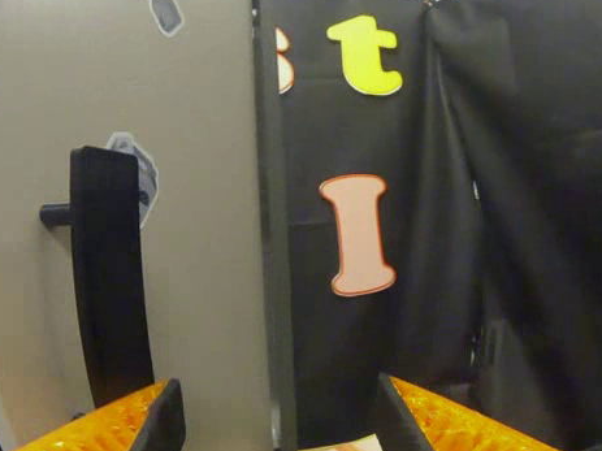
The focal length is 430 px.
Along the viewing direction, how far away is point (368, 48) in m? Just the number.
1.075
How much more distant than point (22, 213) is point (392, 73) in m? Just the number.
0.940
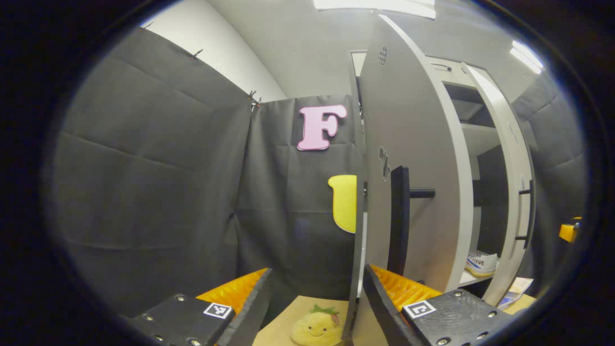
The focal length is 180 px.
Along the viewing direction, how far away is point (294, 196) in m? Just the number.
1.068
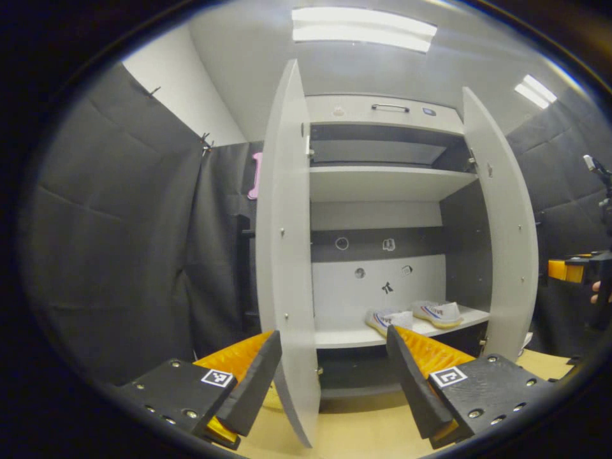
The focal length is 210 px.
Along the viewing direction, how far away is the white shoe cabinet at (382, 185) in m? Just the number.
0.606
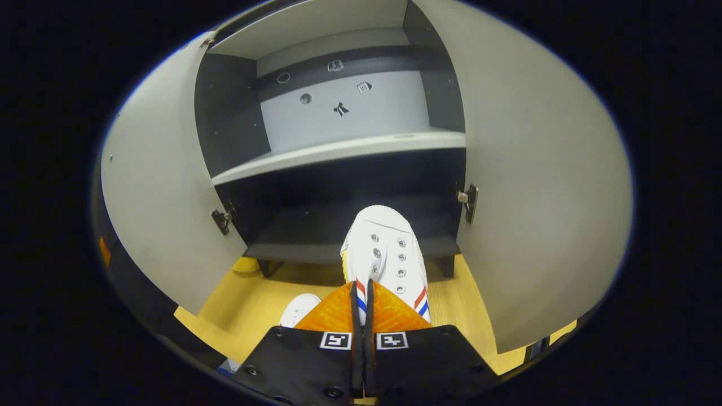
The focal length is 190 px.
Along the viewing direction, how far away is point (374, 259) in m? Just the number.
0.142
